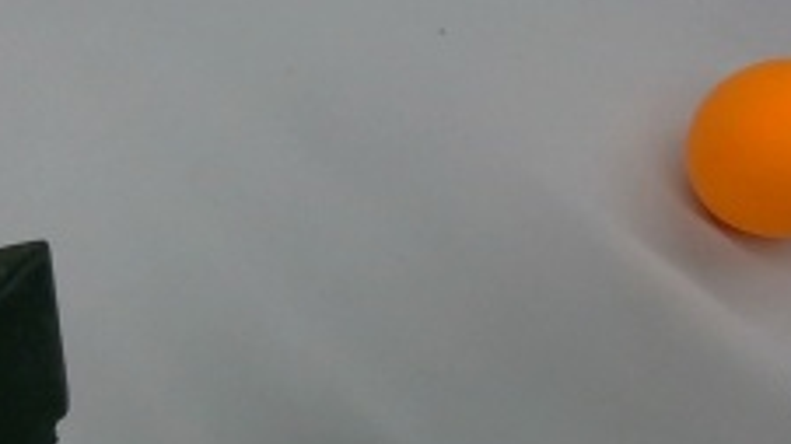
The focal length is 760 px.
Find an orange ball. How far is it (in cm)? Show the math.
Pixel: (789, 148)
Opposite edges: (784, 61), (784, 239)
Size in pixels = 239 - 61 = 178 px
Actual size ≈ 3.9 cm
Depth = focal length · actual size / size in pixels = 760 · 3.9 / 178 = 16.7 cm
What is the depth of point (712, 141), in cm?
16.9
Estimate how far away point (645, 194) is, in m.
0.189
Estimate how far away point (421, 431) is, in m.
0.160
